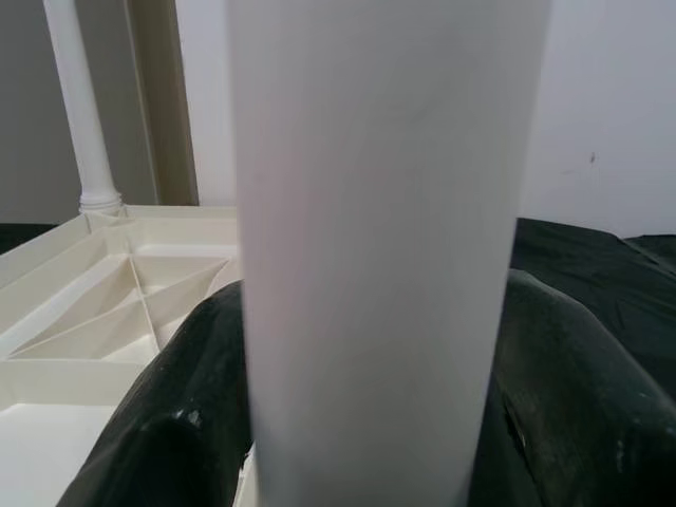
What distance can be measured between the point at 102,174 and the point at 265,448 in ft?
1.696

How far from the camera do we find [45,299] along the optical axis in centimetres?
41.3

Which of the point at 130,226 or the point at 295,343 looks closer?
the point at 295,343

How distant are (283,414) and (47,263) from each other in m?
0.473

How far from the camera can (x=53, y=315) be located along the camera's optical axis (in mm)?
395

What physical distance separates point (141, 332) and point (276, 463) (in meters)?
0.359

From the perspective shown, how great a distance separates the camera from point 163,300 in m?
0.416

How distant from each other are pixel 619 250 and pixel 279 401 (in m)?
0.579

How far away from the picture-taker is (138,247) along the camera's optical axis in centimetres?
53.3

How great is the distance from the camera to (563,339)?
2.43 inches

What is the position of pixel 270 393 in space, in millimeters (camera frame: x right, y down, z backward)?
(-10, 21, -61)

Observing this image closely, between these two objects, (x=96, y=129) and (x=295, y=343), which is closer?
(x=295, y=343)

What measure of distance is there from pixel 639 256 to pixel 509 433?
562mm

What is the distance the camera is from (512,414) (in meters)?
0.065

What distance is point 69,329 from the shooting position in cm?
38.2

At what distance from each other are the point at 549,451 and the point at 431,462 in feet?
0.055

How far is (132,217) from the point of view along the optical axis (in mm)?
535

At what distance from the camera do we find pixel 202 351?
0.061 metres

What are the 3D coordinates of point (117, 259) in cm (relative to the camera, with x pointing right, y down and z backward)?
(-26.2, 1.3, -50.8)

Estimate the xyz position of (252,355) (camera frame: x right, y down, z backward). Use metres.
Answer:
(-0.012, 0.015, -0.061)

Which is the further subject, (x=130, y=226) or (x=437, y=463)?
(x=130, y=226)
